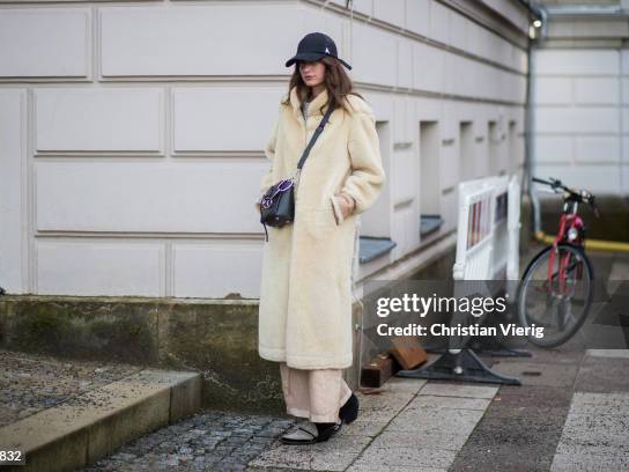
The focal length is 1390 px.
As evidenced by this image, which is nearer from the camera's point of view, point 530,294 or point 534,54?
point 530,294

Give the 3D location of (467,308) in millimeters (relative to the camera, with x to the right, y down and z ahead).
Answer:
(1092, 515, 9926)

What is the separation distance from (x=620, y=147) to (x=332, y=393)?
1460 centimetres

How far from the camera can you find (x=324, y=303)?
7153 mm

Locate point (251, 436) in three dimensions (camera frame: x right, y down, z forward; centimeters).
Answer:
(-34, 109, 757)

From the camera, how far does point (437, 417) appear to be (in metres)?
8.22

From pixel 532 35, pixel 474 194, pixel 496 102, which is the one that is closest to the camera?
pixel 474 194

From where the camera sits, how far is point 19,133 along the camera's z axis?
8.46 m

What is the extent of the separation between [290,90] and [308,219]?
2.28 ft

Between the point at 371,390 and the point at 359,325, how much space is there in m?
0.44

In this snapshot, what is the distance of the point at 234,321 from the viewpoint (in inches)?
321

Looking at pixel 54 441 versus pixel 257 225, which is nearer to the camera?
pixel 54 441

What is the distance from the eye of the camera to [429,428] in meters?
7.85

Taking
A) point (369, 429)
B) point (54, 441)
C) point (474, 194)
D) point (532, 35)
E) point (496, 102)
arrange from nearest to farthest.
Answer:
point (54, 441), point (369, 429), point (474, 194), point (496, 102), point (532, 35)

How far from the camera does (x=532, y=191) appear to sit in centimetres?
2041

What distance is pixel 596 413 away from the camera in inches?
325

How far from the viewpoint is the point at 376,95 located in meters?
10.1

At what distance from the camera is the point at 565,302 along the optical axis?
11.0 meters

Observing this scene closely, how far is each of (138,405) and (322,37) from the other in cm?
213

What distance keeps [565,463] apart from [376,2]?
4286 mm

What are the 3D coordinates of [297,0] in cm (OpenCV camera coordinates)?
(-10, -138, 816)

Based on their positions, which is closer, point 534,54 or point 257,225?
point 257,225

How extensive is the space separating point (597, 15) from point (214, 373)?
45.3 ft
